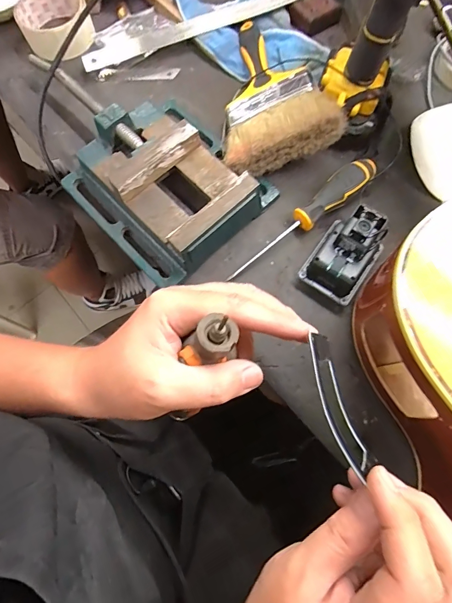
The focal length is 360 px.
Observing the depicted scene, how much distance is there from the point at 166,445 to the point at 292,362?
202 mm

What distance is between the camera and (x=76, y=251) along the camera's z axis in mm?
869

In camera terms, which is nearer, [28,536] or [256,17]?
[28,536]

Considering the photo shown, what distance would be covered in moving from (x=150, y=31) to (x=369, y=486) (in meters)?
0.547

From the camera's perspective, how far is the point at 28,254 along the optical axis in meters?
0.727

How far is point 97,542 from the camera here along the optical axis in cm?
24.6

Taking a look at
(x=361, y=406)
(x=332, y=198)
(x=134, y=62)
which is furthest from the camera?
(x=134, y=62)

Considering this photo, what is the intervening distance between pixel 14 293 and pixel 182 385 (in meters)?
1.146

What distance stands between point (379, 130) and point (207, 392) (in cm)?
35.2

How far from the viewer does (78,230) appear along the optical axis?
82.9cm

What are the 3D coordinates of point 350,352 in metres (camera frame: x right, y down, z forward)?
(0.118, 0.048, 0.337)

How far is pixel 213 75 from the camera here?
1.464ft

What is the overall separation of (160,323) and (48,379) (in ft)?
0.357

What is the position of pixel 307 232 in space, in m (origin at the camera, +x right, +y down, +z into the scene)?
(0.085, -0.073, 0.374)

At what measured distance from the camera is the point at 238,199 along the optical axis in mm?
332

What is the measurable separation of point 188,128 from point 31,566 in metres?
0.359

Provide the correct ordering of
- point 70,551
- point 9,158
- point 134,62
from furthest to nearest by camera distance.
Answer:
point 9,158
point 134,62
point 70,551

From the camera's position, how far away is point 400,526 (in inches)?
6.75

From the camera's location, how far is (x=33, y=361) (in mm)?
280

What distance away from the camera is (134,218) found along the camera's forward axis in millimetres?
366

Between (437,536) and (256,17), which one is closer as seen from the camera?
(437,536)

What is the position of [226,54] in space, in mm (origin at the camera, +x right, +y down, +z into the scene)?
(0, -303, 437)

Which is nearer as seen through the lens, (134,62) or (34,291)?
(134,62)
